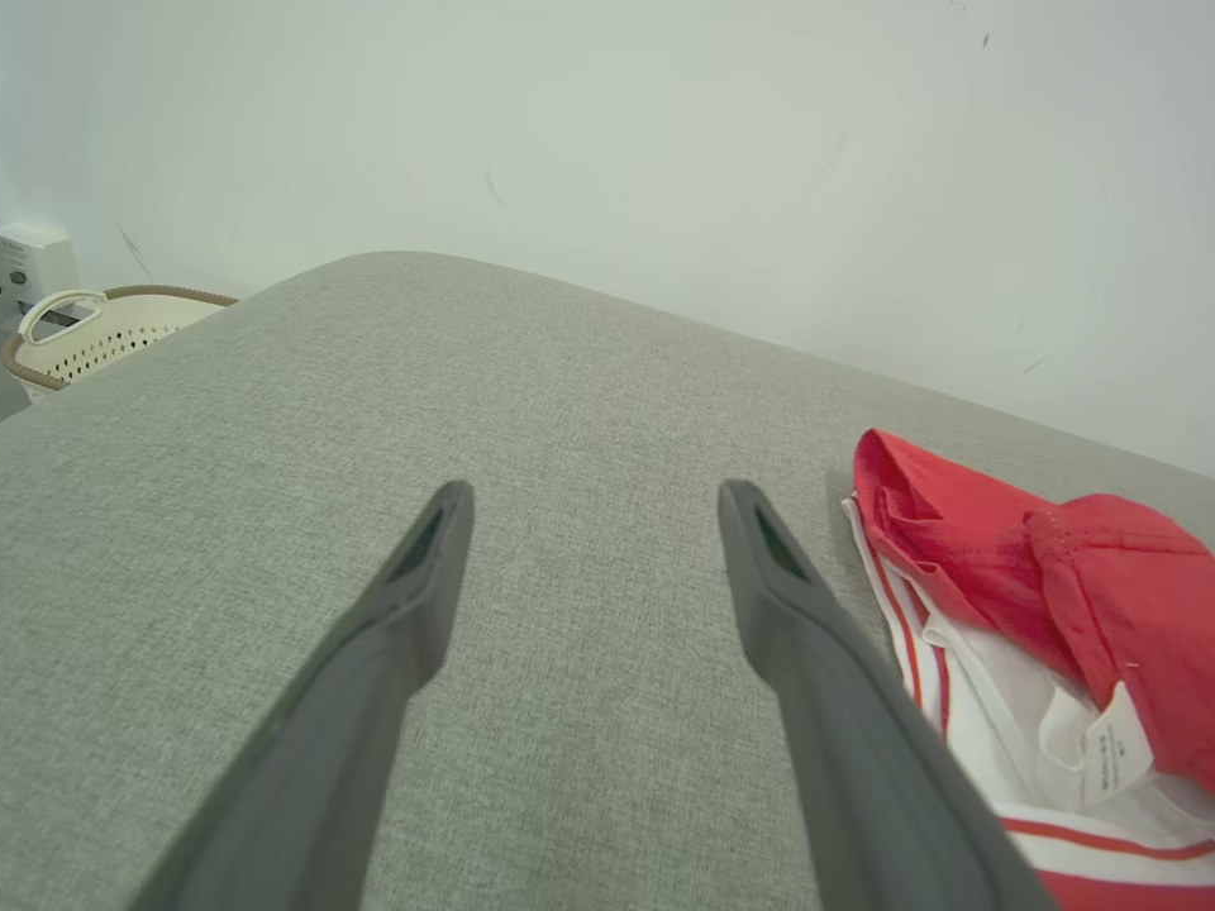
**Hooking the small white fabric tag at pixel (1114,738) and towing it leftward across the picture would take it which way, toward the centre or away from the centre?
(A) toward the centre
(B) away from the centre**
A

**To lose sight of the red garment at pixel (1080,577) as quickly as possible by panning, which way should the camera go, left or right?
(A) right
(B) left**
B

